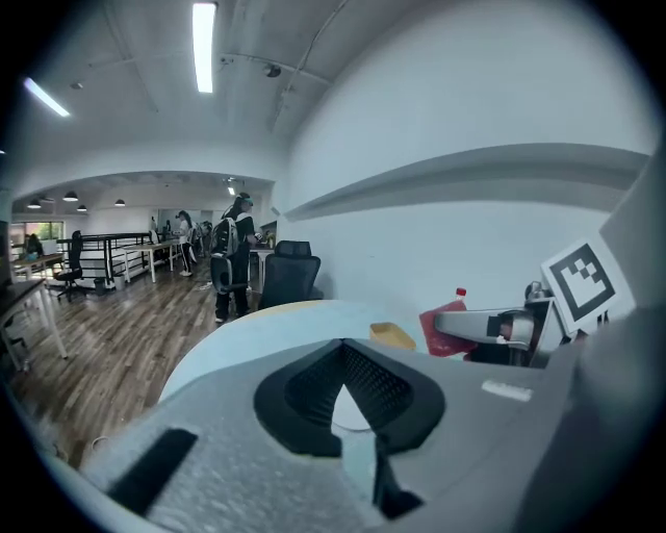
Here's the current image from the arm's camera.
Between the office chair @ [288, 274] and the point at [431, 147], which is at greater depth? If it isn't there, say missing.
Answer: office chair @ [288, 274]
